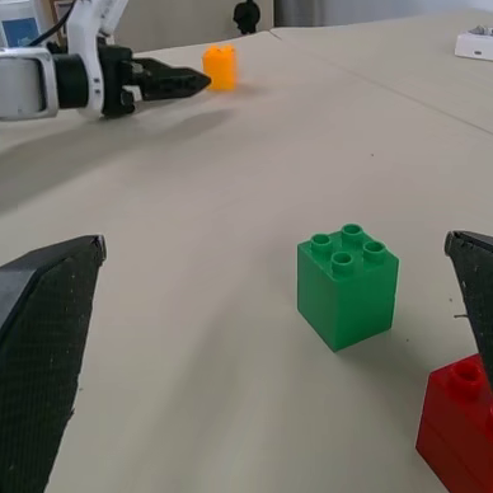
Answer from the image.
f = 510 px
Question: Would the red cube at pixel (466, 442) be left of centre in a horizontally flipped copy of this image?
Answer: yes

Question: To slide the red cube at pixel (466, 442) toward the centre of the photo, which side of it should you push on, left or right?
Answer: right

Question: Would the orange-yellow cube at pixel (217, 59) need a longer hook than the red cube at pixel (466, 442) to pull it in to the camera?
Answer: yes

